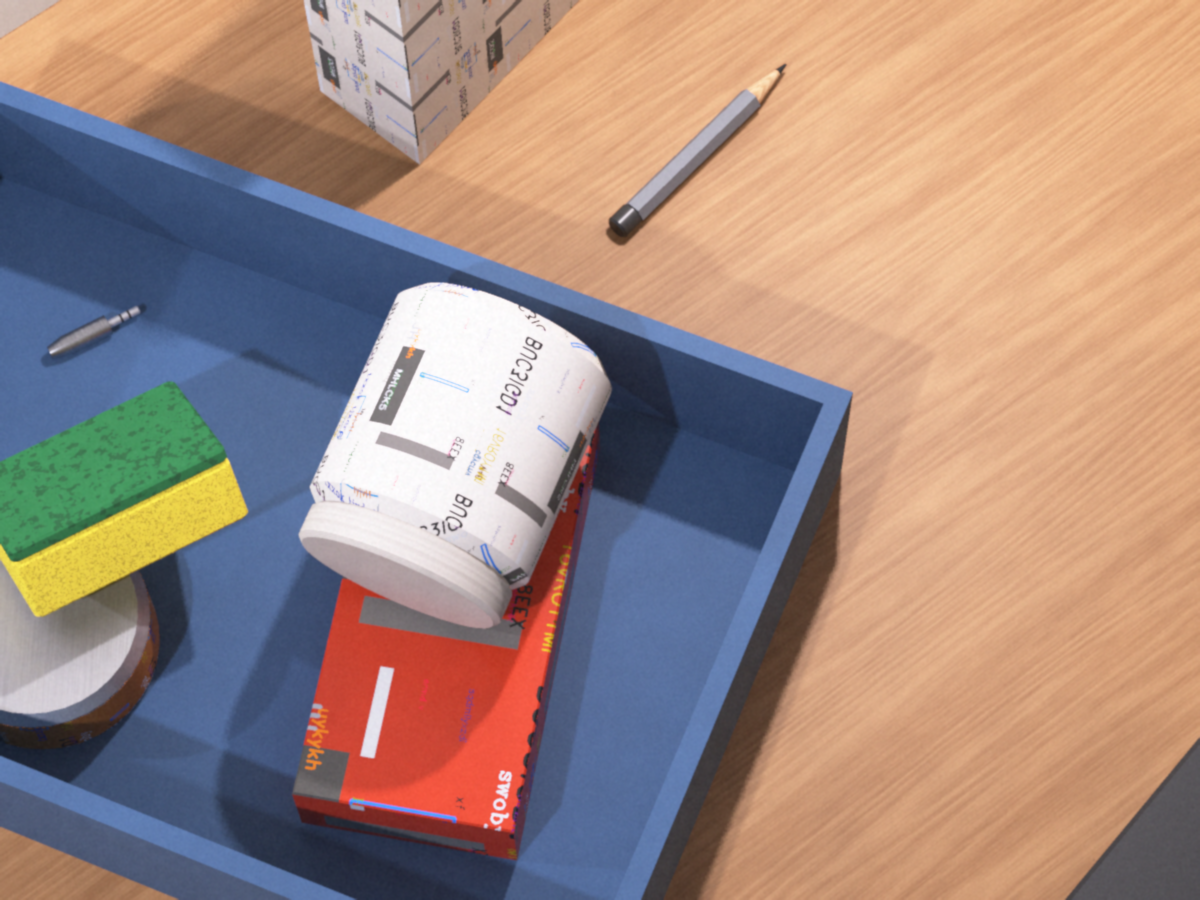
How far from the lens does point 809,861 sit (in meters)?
1.197

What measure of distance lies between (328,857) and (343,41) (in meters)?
0.328

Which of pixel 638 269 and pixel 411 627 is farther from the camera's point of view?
pixel 638 269

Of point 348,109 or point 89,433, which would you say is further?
point 348,109

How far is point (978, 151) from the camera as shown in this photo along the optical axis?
1.320m

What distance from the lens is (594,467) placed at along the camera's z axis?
4.106 ft

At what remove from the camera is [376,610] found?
1197 mm

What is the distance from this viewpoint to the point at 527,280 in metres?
1.214

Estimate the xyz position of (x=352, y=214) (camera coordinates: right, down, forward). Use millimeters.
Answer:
(-96, -92, 1226)

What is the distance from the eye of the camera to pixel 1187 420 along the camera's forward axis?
49.97 inches

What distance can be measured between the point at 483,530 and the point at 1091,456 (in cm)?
27.6

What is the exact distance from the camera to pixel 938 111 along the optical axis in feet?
4.356

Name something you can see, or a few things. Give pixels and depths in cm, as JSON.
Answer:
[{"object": "pencil", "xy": [691, 155], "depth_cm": 130.9}, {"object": "plug", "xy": [88, 334], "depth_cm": 127.8}]

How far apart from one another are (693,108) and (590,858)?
1.084ft

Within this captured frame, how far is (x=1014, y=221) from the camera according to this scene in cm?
130.6

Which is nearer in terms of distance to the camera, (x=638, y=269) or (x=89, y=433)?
(x=89, y=433)

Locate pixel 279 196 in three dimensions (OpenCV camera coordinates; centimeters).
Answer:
(-12.5, -9.9, 123.0)

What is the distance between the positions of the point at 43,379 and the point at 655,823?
33.2 centimetres
